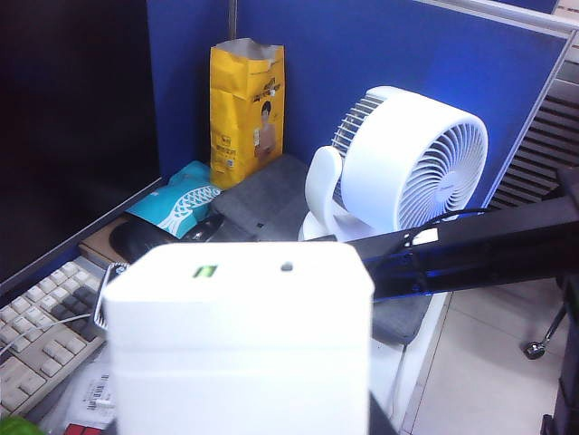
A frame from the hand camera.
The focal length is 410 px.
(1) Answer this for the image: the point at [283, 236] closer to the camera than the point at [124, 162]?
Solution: No.
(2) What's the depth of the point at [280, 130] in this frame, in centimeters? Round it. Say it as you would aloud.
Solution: Ninety-one centimetres.
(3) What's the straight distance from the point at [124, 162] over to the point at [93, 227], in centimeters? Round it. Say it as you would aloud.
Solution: Ten centimetres.
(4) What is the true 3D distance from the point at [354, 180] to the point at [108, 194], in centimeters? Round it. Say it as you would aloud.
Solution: Thirty-three centimetres.
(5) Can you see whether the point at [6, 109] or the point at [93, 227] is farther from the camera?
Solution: The point at [93, 227].
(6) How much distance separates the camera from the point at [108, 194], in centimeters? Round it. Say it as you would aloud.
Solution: Fifty-six centimetres.
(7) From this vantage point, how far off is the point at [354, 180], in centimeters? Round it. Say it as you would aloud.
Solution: Fifty-five centimetres.
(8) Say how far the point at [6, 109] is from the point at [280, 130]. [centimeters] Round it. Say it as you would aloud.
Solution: Fifty-eight centimetres.
